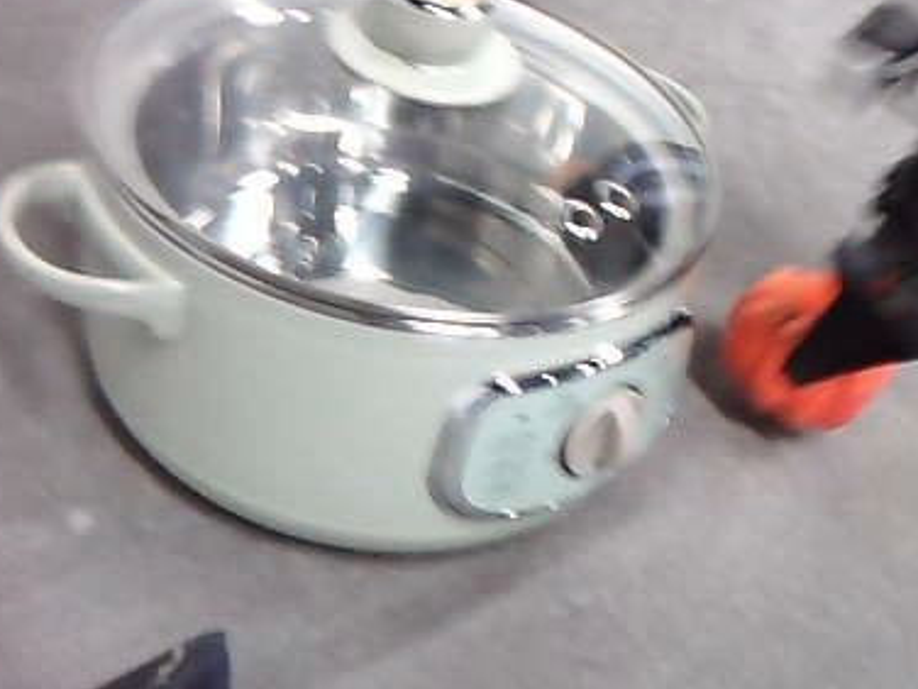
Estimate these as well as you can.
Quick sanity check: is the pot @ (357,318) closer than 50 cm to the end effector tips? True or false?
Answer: True.
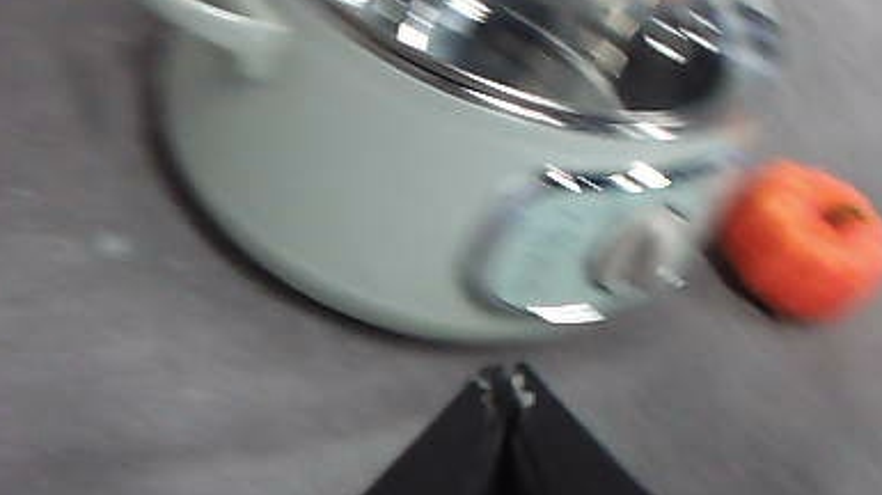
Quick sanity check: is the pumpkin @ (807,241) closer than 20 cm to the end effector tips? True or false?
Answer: False.
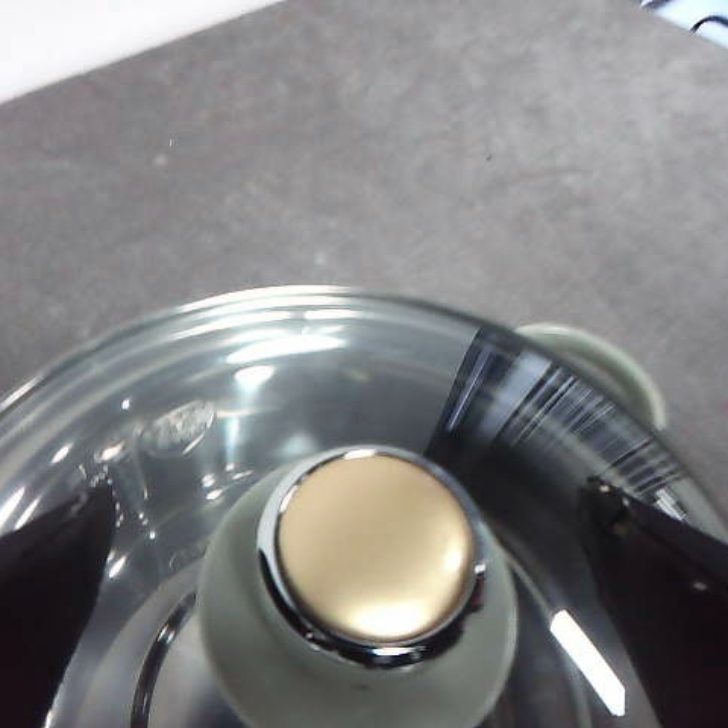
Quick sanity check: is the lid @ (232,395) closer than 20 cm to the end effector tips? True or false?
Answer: True.
